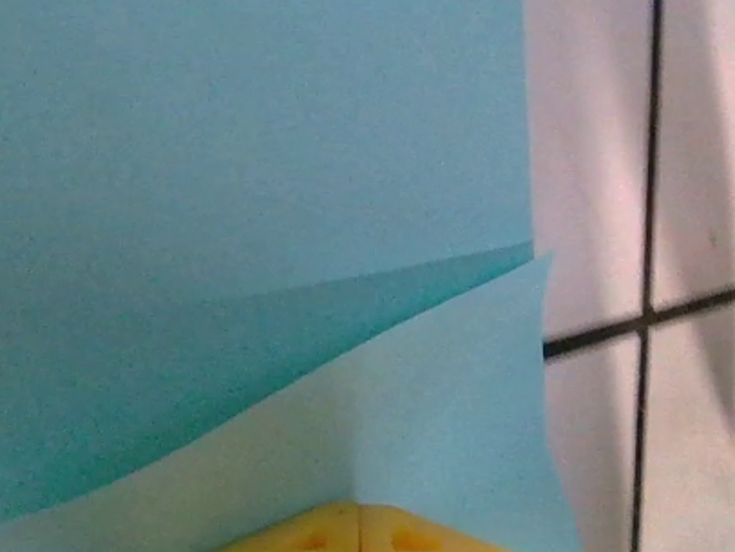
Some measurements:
Q: What's the camera depth reading for the spot at pixel column 82, row 149 (millimetres)? Number only.
A: 68
Q: The spot at pixel column 534, row 382: less than 76 mm from camera?
A: no
Q: If you measured straight from the spot at pixel column 665, row 31 to the spot at pixel column 540, row 172 with a ruler, what would you get (millimetres)? Number only.
A: 42
Q: In terms of distance to the camera, which is greater: the spot at pixel column 33, row 35 or the spot at pixel column 540, row 172?
A: spot at pixel column 540, row 172
